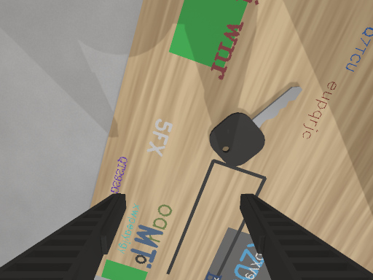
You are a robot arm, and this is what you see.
If the end effector should aim straight at the key, what in-plane move is needed? I need it in cm.
Answer: right 3.6 centimetres, then up 2.9 centimetres
How far must you still advance to be level with the key? I need it in cm.
Answer: around 2.6 centimetres
